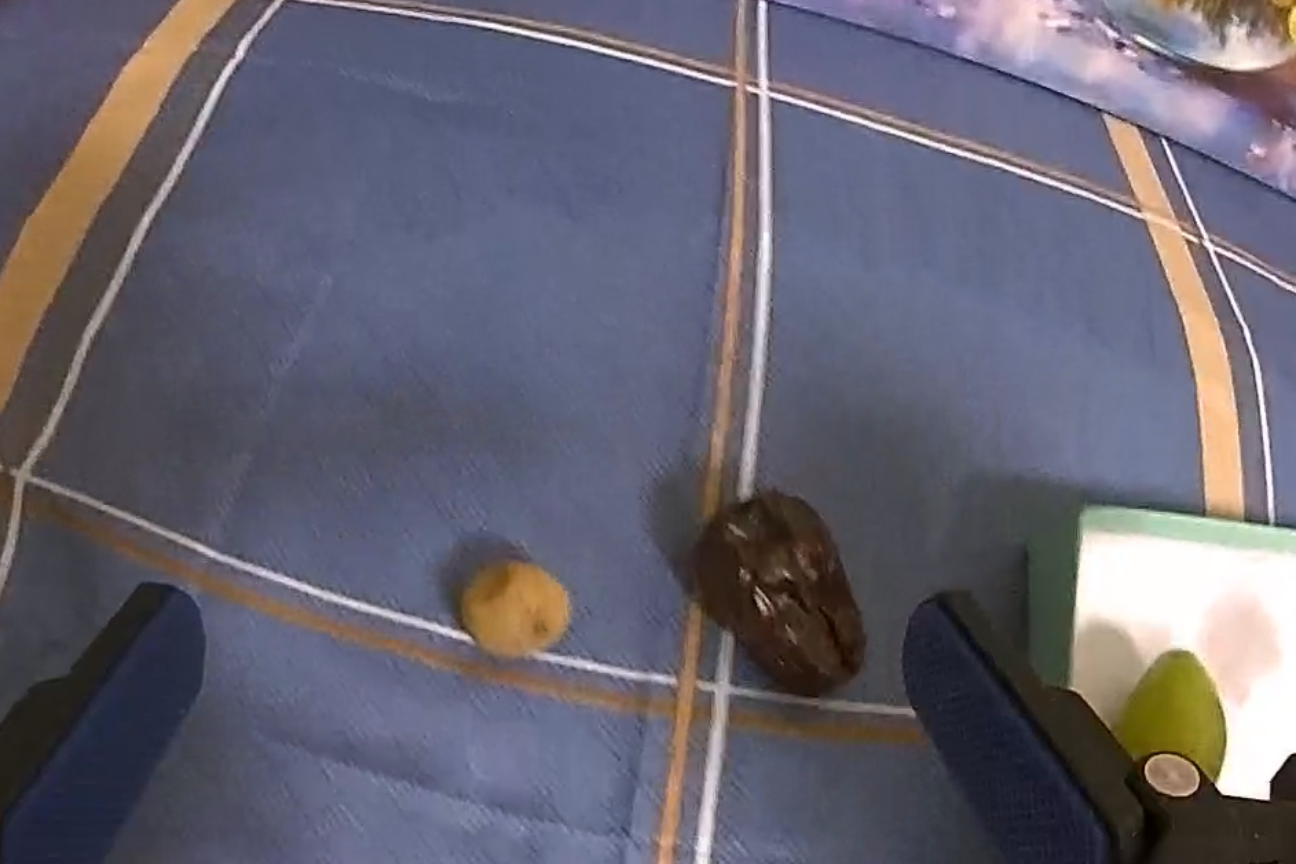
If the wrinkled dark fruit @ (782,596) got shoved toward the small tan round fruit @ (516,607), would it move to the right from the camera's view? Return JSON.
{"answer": "no"}

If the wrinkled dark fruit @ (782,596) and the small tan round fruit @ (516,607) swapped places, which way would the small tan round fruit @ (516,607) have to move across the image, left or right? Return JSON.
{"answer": "right"}

